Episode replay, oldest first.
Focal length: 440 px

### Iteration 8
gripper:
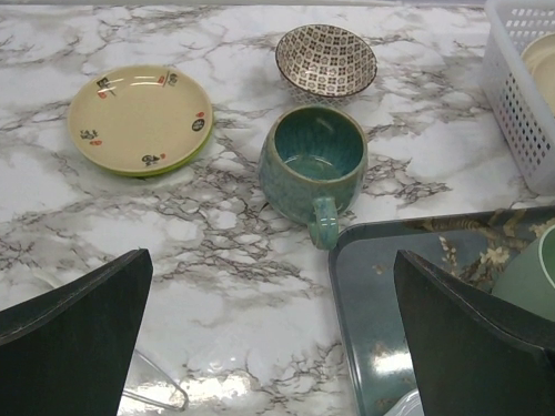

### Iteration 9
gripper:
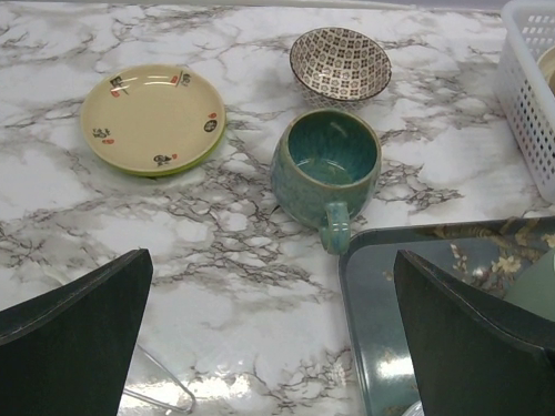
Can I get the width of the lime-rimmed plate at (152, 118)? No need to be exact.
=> 6 inches
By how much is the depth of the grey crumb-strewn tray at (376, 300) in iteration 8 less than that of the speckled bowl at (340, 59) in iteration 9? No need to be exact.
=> 5 inches
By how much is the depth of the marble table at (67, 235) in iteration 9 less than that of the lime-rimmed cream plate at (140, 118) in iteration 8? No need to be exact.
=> 3 inches
